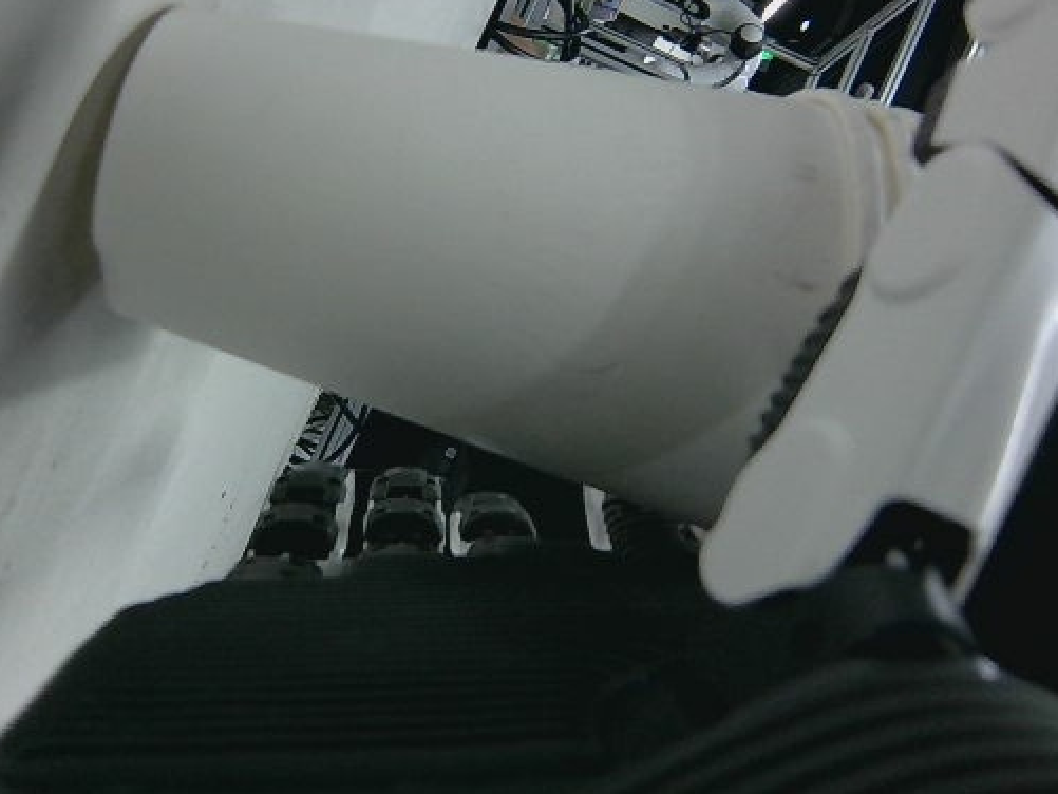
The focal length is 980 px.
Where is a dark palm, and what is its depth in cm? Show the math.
Position in the image: (446, 689)
Endpoints: (58, 674), (1006, 674)
Size in pixels = 1006 - 58 = 948 px
Physical size ≈ 7.3 cm
Depth = focal length · physical size / size in pixels = 980 · 7.3 / 948 = 7.5 cm
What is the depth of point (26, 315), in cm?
15.6
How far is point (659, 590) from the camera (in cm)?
9.6
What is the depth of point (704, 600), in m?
0.093
